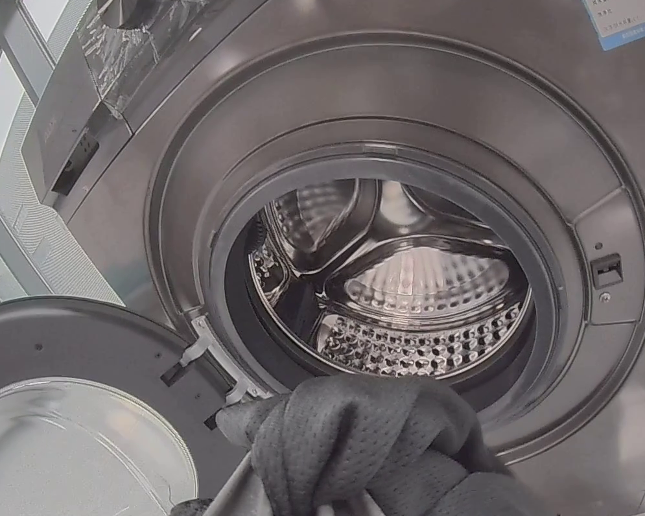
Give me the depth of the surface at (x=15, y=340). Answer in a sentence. The estimated depth of the surface at (x=15, y=340) from the camera is 25.2 cm.
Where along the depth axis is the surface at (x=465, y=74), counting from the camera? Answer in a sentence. From the viewpoint of this photo, the surface at (x=465, y=74) is 17.2 cm away.
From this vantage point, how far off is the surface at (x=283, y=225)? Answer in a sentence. From the lens, the surface at (x=283, y=225) is about 63.8 cm away.
